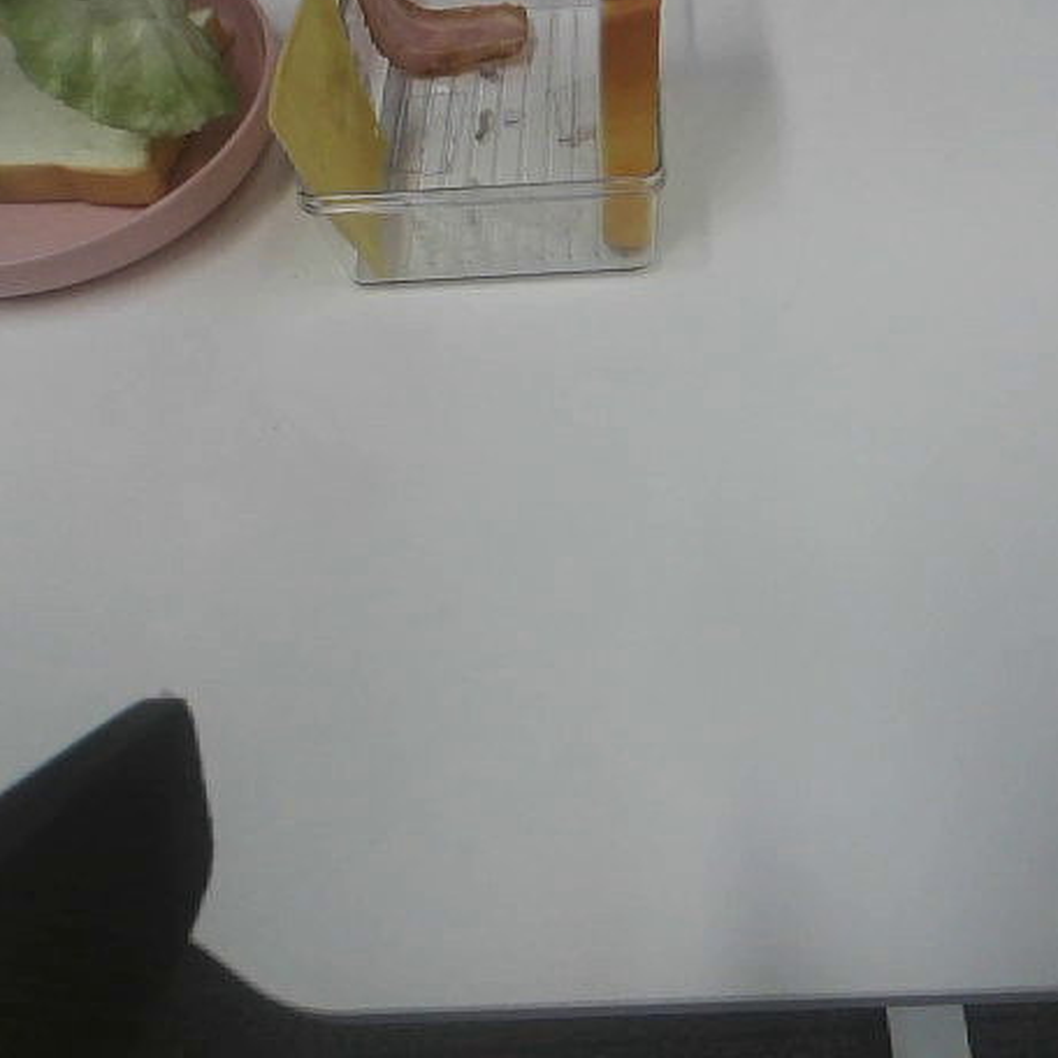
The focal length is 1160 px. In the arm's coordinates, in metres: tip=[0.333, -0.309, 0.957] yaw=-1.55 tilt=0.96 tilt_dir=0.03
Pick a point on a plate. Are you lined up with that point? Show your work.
Plate: pixel (237, 154)
Going straight down, the gripper lands at: (616, 1056)
Offset right in the image ~ -0.151 m
Offset up in the image ~ 0.321 m
Image right, in the arm's axes = (cos(yaw), sin(yaw)) = (cos(-1.55), sin(-1.55)) = (0.021, -1.000)
Image up, in the arm's axes = (-sin(yaw), cos(yaw)) = (1.000, 0.021)
Move = offset right * image right + offset up * image up = -0.151 * (0.021, -1.000) + 0.321 * (1.000, 0.021) = (0.318, 0.158) m
New position = tip + move = (0.333, -0.309) + (0.318, 0.158) = (0.651, -0.151) m
Length of the move = sqrt(0.318**2 + 0.158**2) = 0.355 m
Lined up (within 0.02 m)? 0.355 >= 0.02, so no
